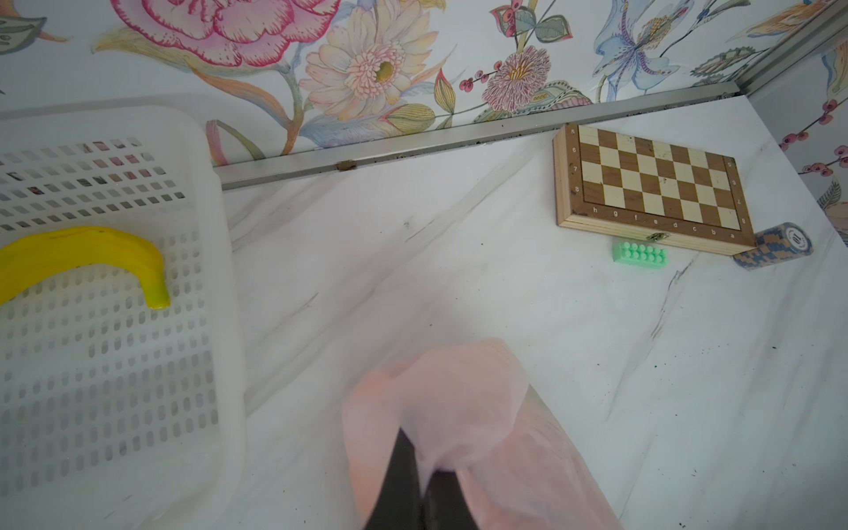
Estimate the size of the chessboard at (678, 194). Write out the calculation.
Actual size: about 24.5 cm
Edges: (555, 173), (746, 206)
Apparent size = sqrt((746 - 555)^2 + (206 - 173)^2) = 194 px
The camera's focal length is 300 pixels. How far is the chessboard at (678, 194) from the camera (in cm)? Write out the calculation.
Depth = focal length * actual size / apparent size = 300 * 24.5 / 194 = 37.9 cm
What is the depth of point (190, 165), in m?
0.22
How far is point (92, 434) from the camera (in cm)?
23.4
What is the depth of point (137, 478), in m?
0.23
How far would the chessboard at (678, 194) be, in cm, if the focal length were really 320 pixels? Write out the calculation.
Depth = focal length * actual size / apparent size = 320 * 24.5 / 194 = 40.4 cm
